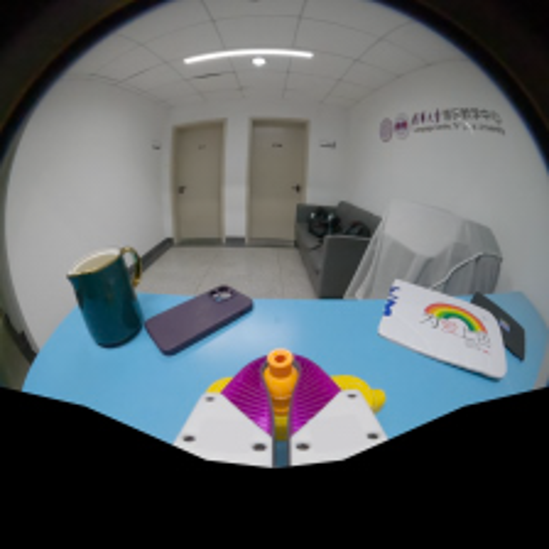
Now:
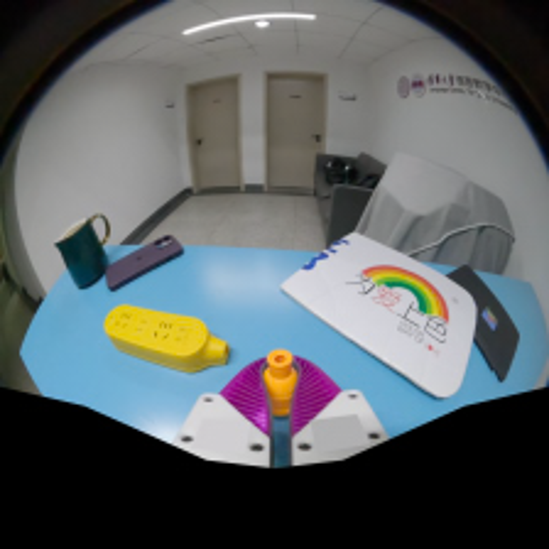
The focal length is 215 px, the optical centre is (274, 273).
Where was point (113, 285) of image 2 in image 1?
[170, 348]
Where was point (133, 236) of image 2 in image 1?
hidden
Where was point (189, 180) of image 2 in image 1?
[171, 230]
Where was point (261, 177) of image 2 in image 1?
[242, 229]
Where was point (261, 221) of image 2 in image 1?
[246, 274]
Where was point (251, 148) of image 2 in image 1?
[233, 199]
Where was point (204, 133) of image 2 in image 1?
[187, 181]
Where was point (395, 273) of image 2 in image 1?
[444, 308]
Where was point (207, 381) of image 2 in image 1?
hidden
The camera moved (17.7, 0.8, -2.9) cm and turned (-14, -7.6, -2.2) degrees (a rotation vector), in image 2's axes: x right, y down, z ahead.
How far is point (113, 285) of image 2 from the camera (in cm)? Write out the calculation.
Match in image 1: (170, 348)
Lens distortion: too large to triangulate
Depth ≈ 28.5 cm
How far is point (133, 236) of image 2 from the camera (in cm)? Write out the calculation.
Match in image 1: hidden, so can't triangulate
Depth ≈ 209.4 cm
